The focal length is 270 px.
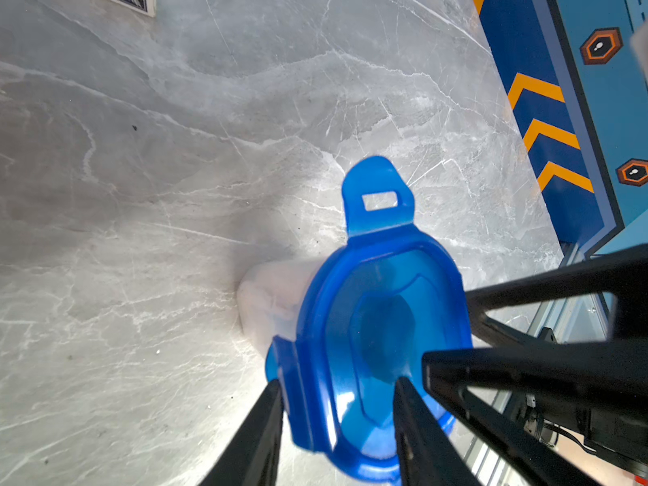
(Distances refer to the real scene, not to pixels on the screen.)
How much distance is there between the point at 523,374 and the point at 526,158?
49.7cm

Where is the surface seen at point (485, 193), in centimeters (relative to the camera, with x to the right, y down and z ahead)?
(23.4, -6.7, 37.8)

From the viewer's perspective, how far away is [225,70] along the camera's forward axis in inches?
8.74

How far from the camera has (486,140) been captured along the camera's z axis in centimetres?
38.9

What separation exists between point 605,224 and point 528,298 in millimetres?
560

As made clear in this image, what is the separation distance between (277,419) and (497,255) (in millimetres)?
404

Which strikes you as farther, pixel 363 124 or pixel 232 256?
pixel 363 124

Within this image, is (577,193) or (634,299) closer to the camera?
(634,299)

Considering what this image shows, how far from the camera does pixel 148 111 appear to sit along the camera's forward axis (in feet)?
0.64

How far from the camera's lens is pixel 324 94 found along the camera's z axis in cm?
26.3

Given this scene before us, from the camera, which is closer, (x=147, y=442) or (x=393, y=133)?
(x=147, y=442)

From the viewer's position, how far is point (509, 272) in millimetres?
395

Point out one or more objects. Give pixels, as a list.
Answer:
- blue lid (380, 319)

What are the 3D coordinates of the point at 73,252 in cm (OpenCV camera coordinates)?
(-15.0, 0.5, 17.3)

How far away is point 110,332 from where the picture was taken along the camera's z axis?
0.18m

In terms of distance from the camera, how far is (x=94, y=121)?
182mm

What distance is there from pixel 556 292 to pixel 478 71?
0.41m

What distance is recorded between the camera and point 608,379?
2.39 inches
